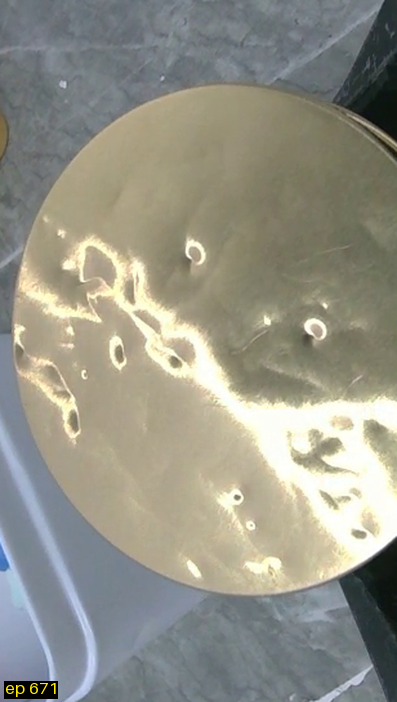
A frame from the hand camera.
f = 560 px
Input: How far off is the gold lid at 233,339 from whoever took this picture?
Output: Around 8.7 cm.
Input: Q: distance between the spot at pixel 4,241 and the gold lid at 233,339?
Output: That's roughly 17.0 cm.
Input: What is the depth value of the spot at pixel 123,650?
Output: It's roughly 14.3 cm from the lens.
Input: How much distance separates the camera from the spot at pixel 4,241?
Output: 22.8 cm or so.
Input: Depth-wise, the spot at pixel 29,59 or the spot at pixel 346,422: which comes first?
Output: The spot at pixel 346,422 is nearer.
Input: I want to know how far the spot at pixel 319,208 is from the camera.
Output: It's about 7.8 cm away.
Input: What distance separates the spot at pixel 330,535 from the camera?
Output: The camera is 8.2 cm from the spot at pixel 330,535.
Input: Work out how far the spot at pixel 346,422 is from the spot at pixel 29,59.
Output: I get 20.4 cm.
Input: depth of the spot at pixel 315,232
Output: 7.9 cm or so.
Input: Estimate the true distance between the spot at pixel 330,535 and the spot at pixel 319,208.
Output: 4.7 cm
